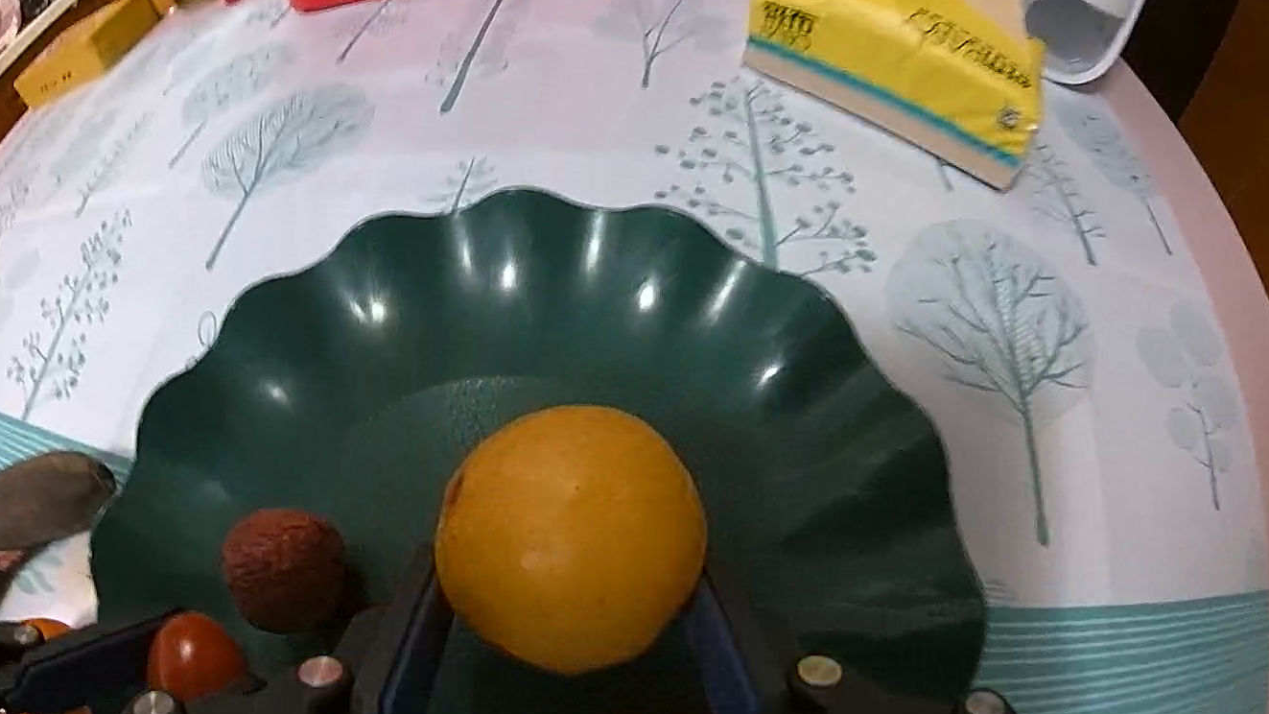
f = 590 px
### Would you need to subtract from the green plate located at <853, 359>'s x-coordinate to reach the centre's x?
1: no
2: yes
2: yes

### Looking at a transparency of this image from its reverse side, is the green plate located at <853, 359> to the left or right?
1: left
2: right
1: left

